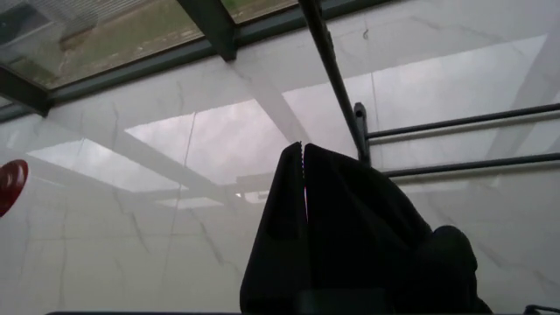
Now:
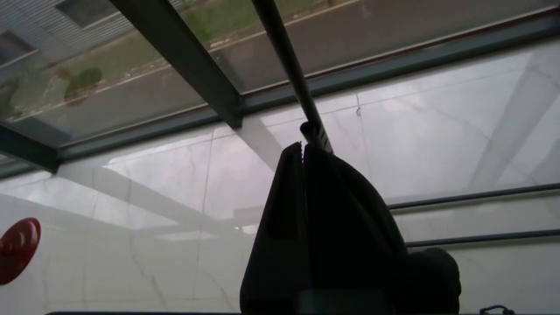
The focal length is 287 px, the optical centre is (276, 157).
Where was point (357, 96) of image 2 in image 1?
[365, 18]
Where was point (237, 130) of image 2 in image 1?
[231, 64]
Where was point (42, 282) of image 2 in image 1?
[24, 222]
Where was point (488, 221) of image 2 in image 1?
[515, 144]
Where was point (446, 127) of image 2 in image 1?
[468, 43]
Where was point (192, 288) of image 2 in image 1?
[171, 226]
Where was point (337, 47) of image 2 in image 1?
out of view
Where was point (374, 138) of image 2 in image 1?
[381, 61]
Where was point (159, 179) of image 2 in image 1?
[147, 118]
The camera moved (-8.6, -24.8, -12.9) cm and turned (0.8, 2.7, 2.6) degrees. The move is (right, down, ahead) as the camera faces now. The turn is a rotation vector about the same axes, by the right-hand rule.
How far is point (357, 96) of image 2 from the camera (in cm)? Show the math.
Match in image 1: (365, 18)
Lens distortion: small
With the camera's turn undone = (365, 18) rotated by (-0.8, -2.7, -2.6) degrees = (344, 21)
Parallax in y = 21 − 96 = -75 px
Pixels from centre = 21 − 157 = -136 px
Depth = (focal length × move down − pixels from centre × move ahead) / parallax = (287 × (-24.8) − (-136) × (-12.9)) / (-75) = (-7117.6 − 1754.4) / (-75) = -8872 / (-75) = 118.3 cm
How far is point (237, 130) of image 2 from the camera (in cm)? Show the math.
Match in image 1: (231, 64)
Lens distortion: small
With the camera's turn undone = (231, 64) rotated by (-0.8, -2.7, -2.6) degrees = (213, 70)
Parallax in y = 70 − 130 = -60 px
Pixels from centre = 70 − 157 = -87 px
Depth = (focal length × move down − pixels from centre × move ahead) / parallax = (287 × (-24.8) − (-87) × (-12.9)) / (-60) = (-7117.6 − 1122.3) / (-60) = -8239.9 / (-60) = 137.3 cm
